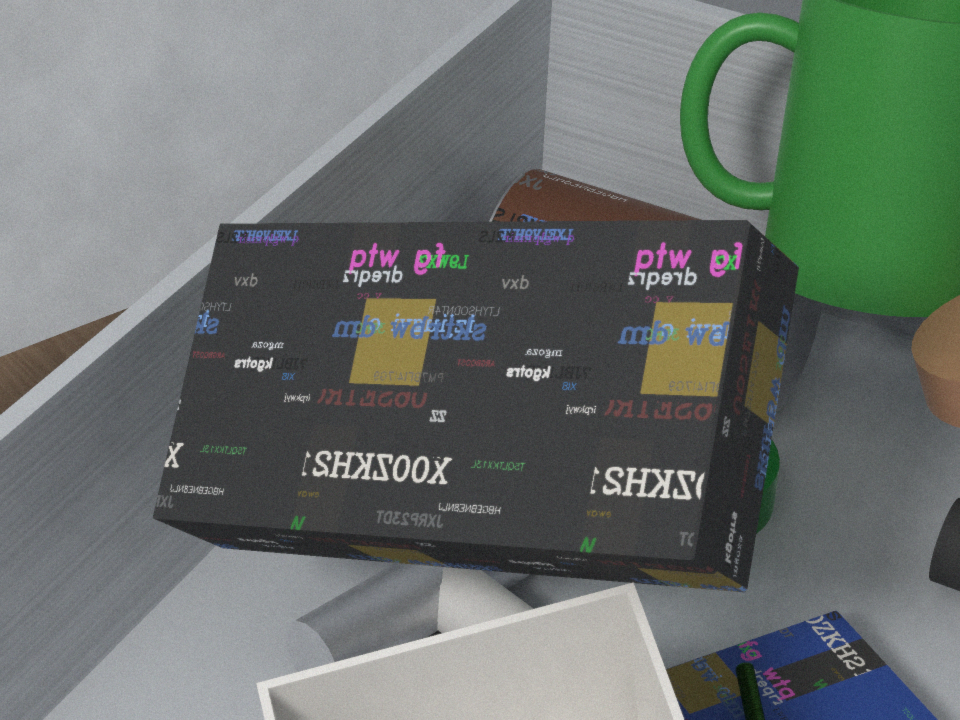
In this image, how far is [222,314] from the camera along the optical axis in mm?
697

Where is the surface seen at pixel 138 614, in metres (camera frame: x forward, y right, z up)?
(0.786, -0.114, -0.085)

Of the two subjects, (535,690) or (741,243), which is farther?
(535,690)

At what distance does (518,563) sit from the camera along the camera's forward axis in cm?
64.4

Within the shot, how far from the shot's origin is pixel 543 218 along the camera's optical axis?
2.898 ft

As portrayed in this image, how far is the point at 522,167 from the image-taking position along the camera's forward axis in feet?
3.156

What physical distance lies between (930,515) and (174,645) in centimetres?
27.5

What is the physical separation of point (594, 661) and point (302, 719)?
83 millimetres

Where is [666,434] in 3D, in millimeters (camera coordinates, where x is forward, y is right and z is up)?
(608, 48, -19)

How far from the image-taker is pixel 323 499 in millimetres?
657

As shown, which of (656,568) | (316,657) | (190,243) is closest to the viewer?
(656,568)

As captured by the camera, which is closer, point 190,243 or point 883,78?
point 883,78

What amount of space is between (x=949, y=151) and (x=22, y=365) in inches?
14.20

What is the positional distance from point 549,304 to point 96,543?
19.0 centimetres

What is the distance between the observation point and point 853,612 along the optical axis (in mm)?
805

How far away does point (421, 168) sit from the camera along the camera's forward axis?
875mm

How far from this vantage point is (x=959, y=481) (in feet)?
2.836
